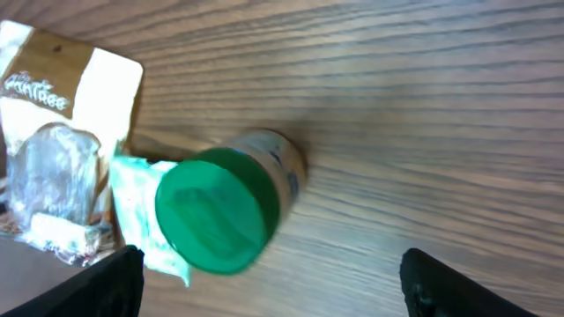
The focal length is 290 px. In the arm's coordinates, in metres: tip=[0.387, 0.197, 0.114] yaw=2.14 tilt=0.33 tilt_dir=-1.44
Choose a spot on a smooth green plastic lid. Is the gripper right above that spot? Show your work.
Smooth green plastic lid: pixel (216, 224)
Spot straight below the gripper: (330, 160)
Offset right in the image ≈ -0.044 m
Offset up in the image ≈ -0.013 m
Image right, in the arm's axes = (cos(yaw), sin(yaw)) = (cos(2.14), sin(2.14)) = (-0.539, 0.842)
Image up, in the arm's axes = (-sin(yaw), cos(yaw)) = (-0.842, -0.539)
Move = offset right · image right + offset up · image up = -0.044 · (-0.539, 0.842) + (-0.013) · (-0.842, -0.539) = (0.035, -0.030) m
New position = tip + move = (0.387, 0.197) + (0.035, -0.030) = (0.422, 0.167) m
Distance to move = √(0.035² + (-0.030)²) = 0.046 m
Lined up (within 0.02 m)? 0.046 ≥ 0.02, so no
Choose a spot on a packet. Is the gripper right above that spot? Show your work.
Packet: pixel (69, 84)
Spot straight below the gripper: (330, 160)
Offset right in the image ≈ -0.214 m
Offset up in the image ≈ 0.051 m
Image right, in the arm's axes = (cos(yaw), sin(yaw)) = (cos(2.14), sin(2.14)) = (-0.539, 0.842)
Image up, in the arm's axes = (-sin(yaw), cos(yaw)) = (-0.842, -0.539)
Move = offset right · image right + offset up · image up = -0.214 · (-0.539, 0.842) + 0.051 · (-0.842, -0.539) = (0.072, -0.208) m
New position = tip + move = (0.387, 0.197) + (0.072, -0.208) = (0.459, -0.011) m
Distance to move = √(0.072² + (-0.208)²) = 0.220 m
Lined up (within 0.02 m)? 0.220 ≥ 0.02, so no
